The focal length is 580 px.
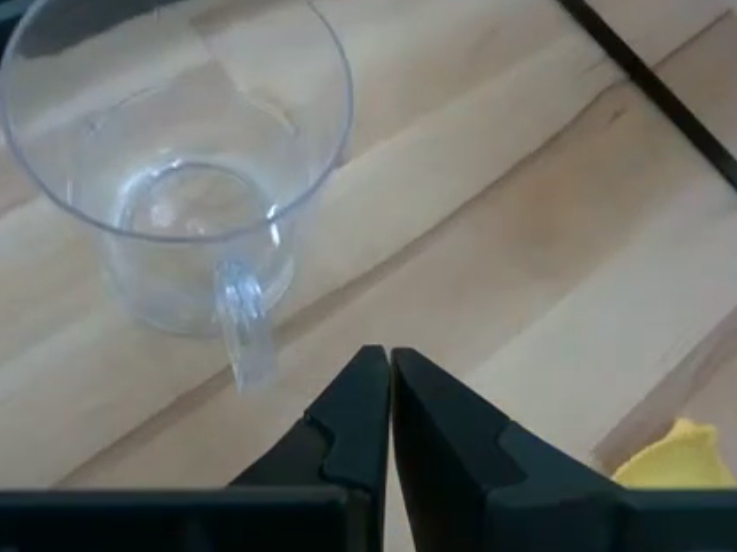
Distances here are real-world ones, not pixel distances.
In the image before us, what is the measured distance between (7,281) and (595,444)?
206 millimetres

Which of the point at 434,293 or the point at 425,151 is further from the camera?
the point at 425,151

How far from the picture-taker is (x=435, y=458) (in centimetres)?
7.6

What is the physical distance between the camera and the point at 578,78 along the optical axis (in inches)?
10.64

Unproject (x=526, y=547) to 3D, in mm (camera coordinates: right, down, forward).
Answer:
(13, 23, 50)

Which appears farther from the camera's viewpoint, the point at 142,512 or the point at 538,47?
the point at 538,47

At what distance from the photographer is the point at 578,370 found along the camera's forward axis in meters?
0.213

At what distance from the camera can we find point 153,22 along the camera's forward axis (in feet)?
0.758

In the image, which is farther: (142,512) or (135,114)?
(135,114)

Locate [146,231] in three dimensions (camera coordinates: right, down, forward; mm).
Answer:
(-78, -16, 197)

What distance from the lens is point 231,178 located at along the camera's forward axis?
8.35 inches

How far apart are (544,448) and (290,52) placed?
0.701 feet

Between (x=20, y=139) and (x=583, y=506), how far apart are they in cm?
22.1

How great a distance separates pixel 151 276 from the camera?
19.2 centimetres

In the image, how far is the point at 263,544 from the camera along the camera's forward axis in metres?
0.035

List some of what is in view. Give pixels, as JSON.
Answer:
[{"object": "clear cup", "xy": [182, 212]}]

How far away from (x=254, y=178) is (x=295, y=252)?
0.111 feet

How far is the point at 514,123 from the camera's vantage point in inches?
9.90
